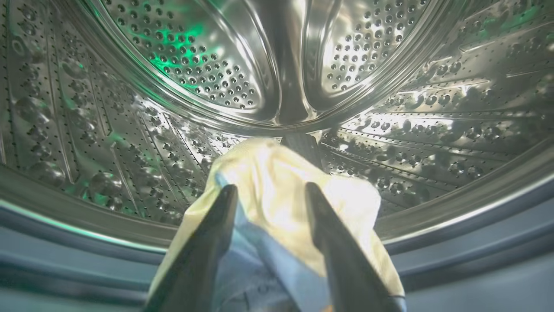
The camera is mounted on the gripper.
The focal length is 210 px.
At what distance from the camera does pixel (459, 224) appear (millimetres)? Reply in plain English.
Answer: 126 mm.
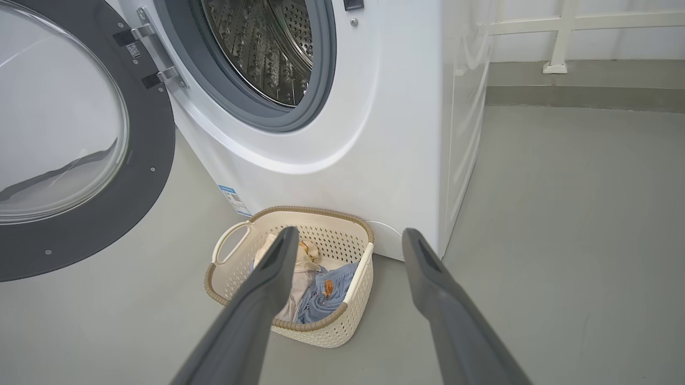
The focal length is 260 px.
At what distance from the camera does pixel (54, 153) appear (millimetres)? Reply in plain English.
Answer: 406 mm.
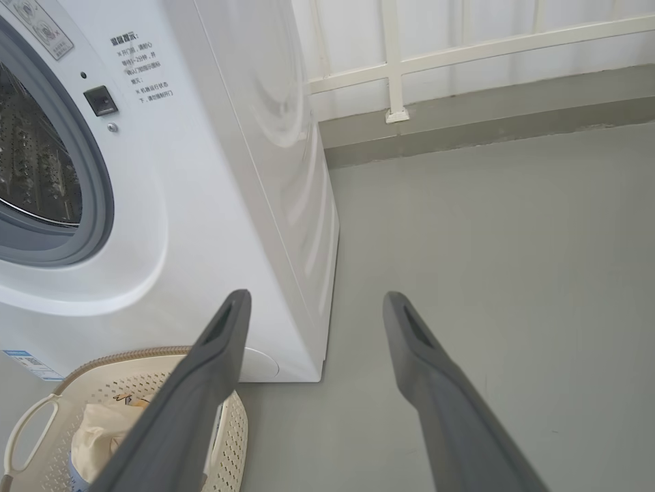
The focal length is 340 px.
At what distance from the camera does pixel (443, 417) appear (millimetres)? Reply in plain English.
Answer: 68 mm.
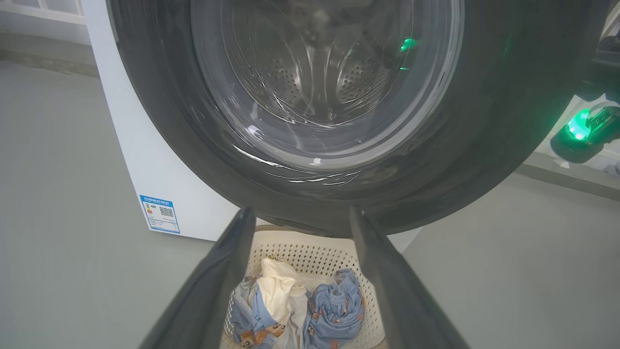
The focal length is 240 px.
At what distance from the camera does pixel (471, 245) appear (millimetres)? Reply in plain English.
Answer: 715 mm.
